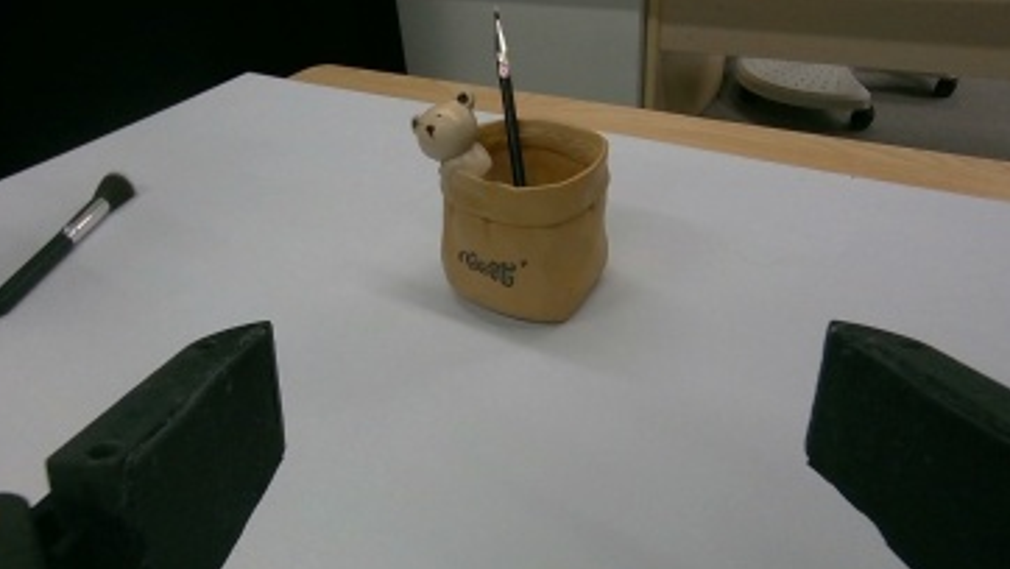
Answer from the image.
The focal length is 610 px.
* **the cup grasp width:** 7 centimetres.
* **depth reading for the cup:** 27 centimetres.
